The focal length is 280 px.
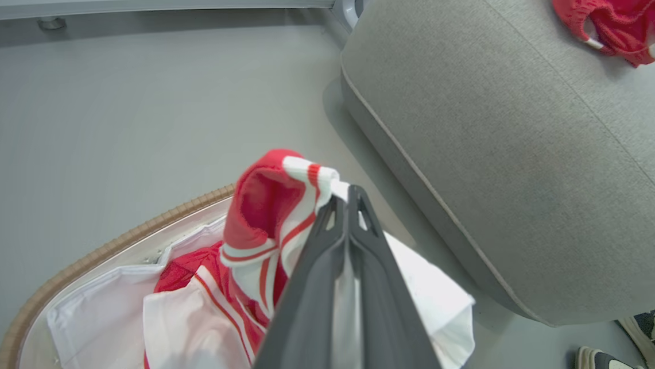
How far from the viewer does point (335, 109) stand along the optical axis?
59.8cm

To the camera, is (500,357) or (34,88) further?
(500,357)

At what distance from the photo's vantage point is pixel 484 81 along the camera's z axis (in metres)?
0.316

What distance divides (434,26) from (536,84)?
0.138 m

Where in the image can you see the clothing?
(257,210)

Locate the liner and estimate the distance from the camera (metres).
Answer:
[91,309], 0.225 metres

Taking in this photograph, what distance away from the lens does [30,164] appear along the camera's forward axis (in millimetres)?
354

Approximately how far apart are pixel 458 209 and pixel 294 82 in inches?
16.12

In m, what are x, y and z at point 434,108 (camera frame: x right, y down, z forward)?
(0.146, -0.104, 0.369)

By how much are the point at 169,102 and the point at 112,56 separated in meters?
0.127

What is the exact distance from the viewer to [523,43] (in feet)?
0.966

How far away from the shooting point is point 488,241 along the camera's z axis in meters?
0.384

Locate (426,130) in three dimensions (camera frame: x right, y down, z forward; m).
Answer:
(0.143, -0.078, 0.393)

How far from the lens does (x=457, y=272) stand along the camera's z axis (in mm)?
512

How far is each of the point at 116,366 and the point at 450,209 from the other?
0.431 m

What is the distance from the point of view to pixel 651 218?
0.259 metres

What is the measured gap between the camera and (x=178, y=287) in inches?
11.15

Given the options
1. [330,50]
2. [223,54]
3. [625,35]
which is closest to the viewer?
[625,35]

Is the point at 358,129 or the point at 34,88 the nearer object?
the point at 34,88
